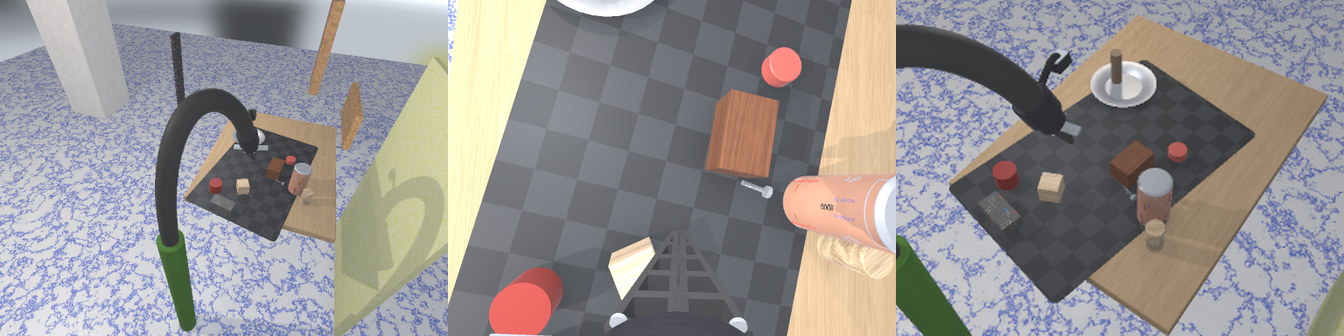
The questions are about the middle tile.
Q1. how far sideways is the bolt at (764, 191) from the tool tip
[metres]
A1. right 0.10

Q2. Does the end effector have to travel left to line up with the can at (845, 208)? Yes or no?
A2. no

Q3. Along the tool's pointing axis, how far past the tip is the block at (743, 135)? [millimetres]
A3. 113

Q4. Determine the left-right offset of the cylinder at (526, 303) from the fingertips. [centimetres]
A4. left 13

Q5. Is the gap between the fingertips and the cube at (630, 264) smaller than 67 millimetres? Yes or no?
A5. no

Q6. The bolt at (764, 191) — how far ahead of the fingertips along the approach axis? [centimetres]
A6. 14

